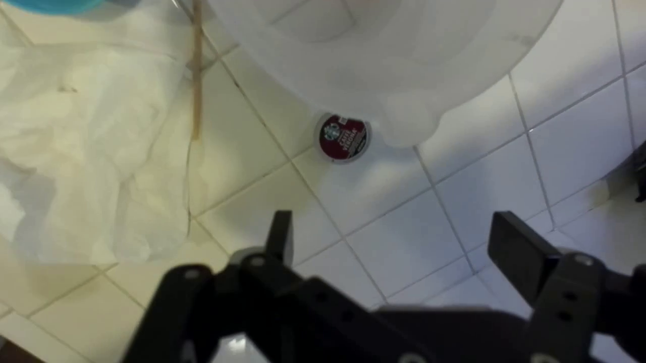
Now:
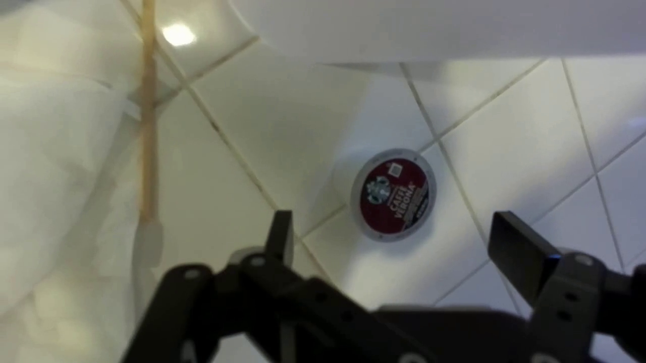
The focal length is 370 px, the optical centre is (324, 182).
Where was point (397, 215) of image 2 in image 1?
[344, 148]
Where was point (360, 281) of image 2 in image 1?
[331, 192]
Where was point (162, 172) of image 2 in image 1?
[204, 111]
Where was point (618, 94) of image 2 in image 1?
[550, 70]
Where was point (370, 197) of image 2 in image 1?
[326, 136]
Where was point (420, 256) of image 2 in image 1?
[375, 180]
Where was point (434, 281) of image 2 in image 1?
[386, 199]
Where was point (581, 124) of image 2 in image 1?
[514, 93]
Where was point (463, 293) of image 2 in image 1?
[409, 210]
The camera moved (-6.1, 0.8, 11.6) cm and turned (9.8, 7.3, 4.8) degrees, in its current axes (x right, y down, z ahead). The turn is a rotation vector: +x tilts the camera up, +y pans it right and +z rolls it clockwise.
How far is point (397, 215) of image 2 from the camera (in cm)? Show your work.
Match in image 1: (344, 148)
Lens distortion: small
Corrected for the turn = (344, 148) rotated by (-9.8, -7.3, -4.8) degrees = (296, 212)
Shift in x = 296 - 397 = -101 px
Pixels from centre = 296 - 324 = -28 px
Depth = (focal length · move right - pixels from centre · move ahead) / shift = (370 · (-6.1) - (-28) · 11.6) / (-101) = (-2257 - (-324.8)) / (-101) = -1932.2 / (-101) = 19.1 cm
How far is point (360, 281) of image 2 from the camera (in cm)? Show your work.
Match in image 1: (331, 192)
Lens distortion: small
Corrected for the turn = (331, 192) rotated by (-9.8, -7.3, -4.8) degrees = (287, 258)
Shift in x = 287 - 360 = -73 px
Pixels from centre = 287 - 324 = -37 px
Depth = (focal length · move right - pixels from centre · move ahead) / shift = (370 · (-6.1) - (-37) · 11.6) / (-73) = (-2257 - (-429.2)) / (-73) = -1827.8 / (-73) = 25.0 cm
